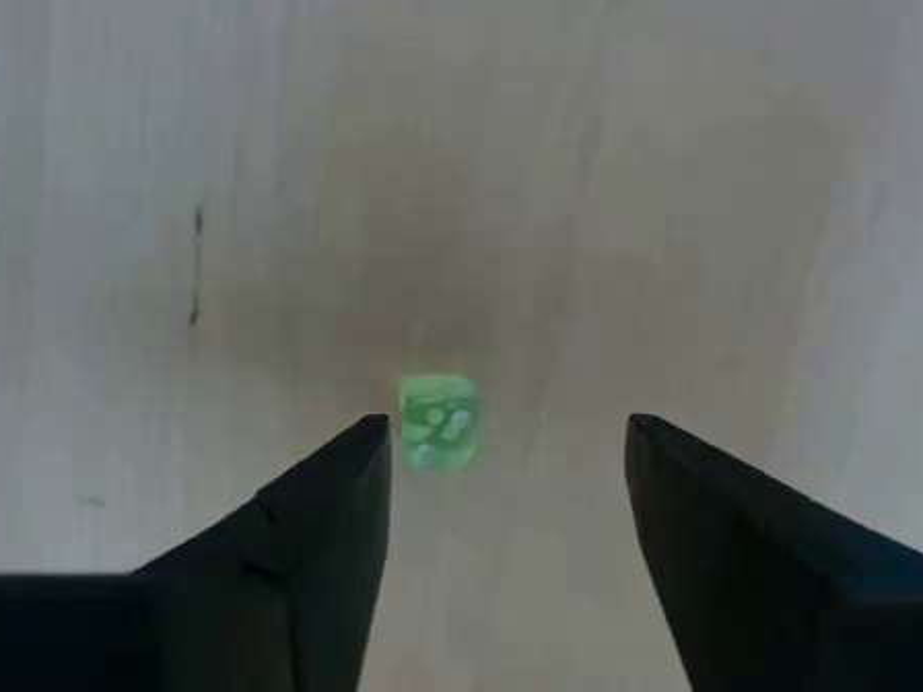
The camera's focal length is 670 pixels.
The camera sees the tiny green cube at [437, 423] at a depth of 12.6 centimeters.
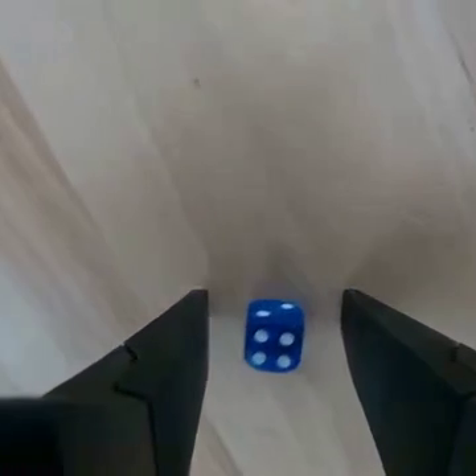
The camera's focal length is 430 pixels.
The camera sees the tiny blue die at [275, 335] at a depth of 10.6 centimeters.
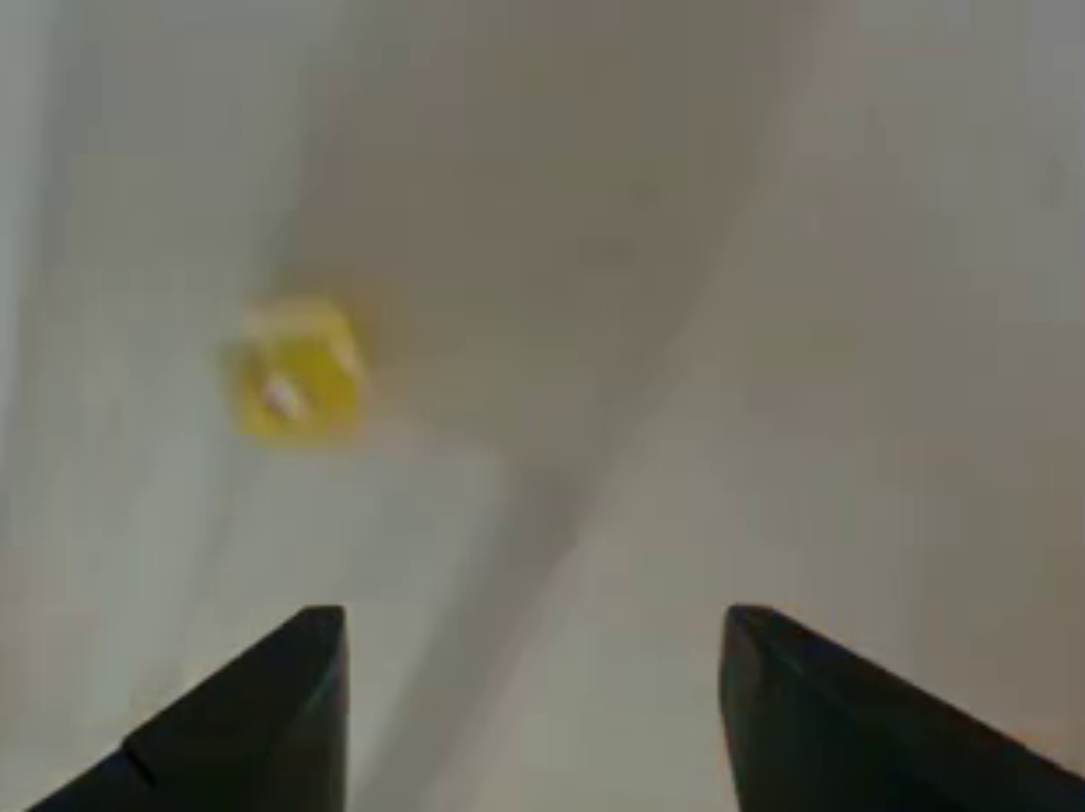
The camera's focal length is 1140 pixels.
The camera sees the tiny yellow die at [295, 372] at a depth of 15.1 centimeters.
